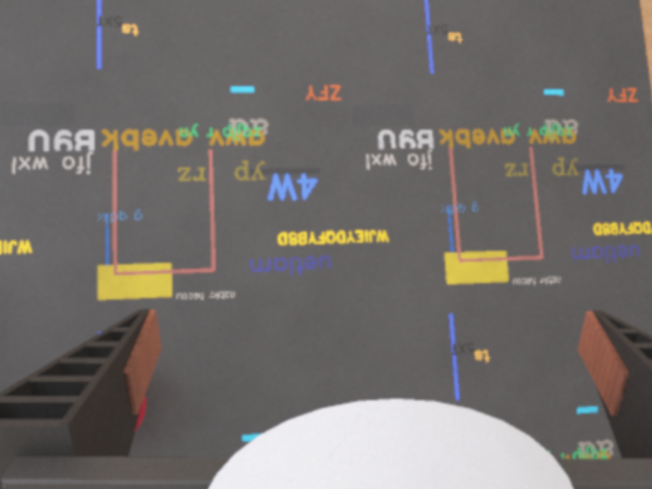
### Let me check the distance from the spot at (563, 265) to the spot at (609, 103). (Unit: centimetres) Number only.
11.7

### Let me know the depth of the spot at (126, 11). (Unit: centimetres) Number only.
39.0

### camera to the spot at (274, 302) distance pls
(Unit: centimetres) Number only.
38.4

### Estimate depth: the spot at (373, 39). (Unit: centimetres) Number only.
41.4

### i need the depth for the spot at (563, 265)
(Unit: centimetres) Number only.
41.6

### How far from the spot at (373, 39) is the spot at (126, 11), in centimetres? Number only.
15.2

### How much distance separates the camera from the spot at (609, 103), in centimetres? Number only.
43.6

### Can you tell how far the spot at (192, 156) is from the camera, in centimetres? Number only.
38.6

